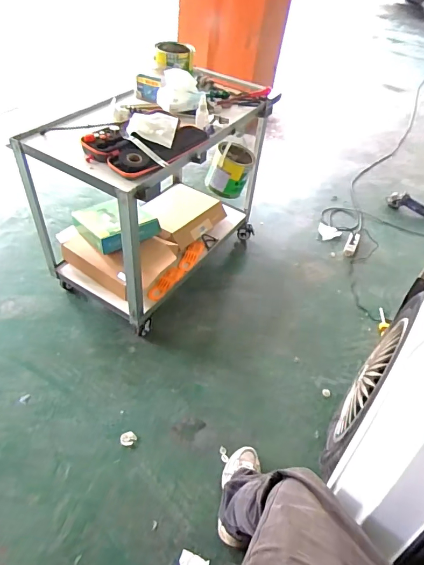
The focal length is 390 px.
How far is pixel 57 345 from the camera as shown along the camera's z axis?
5.289ft

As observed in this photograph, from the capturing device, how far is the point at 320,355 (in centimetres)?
168.0

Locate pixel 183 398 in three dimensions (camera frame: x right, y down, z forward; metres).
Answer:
(-0.108, 0.437, 1.437)

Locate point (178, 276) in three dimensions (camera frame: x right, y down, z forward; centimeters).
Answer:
(-14.9, -2.7, 172.0)

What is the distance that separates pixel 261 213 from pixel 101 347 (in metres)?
1.192

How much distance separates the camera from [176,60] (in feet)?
4.966

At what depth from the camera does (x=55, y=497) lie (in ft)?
3.928

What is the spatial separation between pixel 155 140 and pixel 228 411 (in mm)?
983

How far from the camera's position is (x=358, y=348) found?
1.632m

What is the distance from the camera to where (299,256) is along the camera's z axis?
2.291 meters

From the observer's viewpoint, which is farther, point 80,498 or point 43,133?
point 43,133

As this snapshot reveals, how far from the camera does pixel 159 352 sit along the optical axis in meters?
1.664

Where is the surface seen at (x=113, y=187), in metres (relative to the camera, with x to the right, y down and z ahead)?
(-0.279, -0.267, 1.101)

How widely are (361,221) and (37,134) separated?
5.921 ft

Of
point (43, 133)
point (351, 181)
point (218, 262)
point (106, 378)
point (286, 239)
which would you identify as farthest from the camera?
point (351, 181)

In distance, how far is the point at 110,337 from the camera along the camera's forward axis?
1665 mm

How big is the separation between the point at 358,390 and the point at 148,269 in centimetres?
86.6

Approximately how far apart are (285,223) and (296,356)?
0.946 meters

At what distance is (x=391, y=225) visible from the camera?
2386 millimetres

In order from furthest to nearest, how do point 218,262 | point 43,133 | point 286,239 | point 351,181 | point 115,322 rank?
point 351,181 > point 286,239 > point 218,262 > point 115,322 > point 43,133

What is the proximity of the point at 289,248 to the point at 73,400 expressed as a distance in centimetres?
146.8

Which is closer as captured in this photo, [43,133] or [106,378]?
[43,133]

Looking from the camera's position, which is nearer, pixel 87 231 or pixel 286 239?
pixel 87 231
